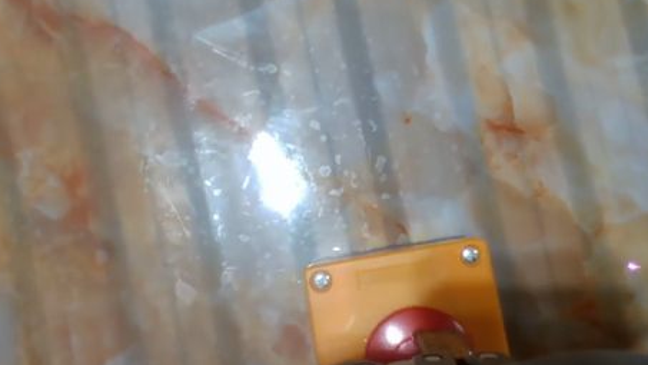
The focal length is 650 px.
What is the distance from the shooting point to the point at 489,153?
1.027ft

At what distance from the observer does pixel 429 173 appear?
313mm

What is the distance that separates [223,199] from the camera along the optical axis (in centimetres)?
31.5

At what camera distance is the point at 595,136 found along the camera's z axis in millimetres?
312

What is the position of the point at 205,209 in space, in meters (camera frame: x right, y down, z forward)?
(-0.058, 0.013, 0.315)

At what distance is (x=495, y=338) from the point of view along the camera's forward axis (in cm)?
24.3

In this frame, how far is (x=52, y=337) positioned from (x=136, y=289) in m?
0.046

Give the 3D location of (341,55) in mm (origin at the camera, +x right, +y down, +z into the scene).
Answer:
(8, -63, 319)

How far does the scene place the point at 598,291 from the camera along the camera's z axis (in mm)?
306

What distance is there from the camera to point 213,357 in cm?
30.9

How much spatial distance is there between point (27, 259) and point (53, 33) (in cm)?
11.2

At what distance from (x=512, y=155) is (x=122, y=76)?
0.640ft

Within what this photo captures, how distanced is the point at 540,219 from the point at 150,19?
0.214 m

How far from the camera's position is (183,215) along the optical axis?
31.5 cm

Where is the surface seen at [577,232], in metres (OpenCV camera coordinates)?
(0.121, 0.024, 0.308)

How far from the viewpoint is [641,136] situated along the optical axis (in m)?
0.311

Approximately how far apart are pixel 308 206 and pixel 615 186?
0.148 m

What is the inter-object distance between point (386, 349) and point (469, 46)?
17.0cm
